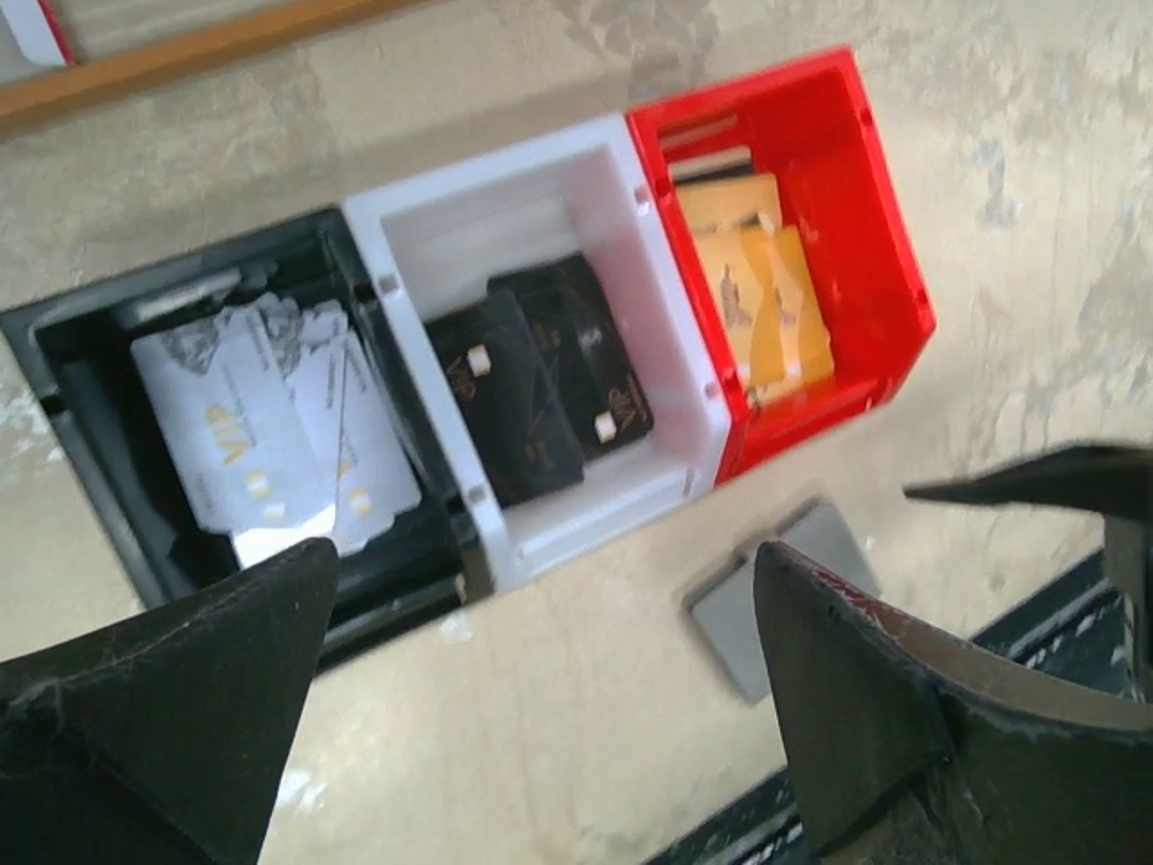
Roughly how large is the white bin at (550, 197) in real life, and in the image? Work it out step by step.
Real size ~ 18.4 cm
Opposite edges: (480, 157), (629, 530)
Size in the image = sqrt((629 - 480)**2 + (530 - 157)**2) = 402 px
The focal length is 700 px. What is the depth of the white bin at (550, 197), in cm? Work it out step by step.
Distance = focal length * real size / size in the image = 700 * 18.4 / 402 = 32.0 cm
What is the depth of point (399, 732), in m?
0.357
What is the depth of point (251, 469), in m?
0.311
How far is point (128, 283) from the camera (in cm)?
24.4
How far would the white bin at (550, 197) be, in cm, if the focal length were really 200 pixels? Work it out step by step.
Distance = focal length * real size / size in the image = 200 * 18.4 / 402 = 9.2 cm
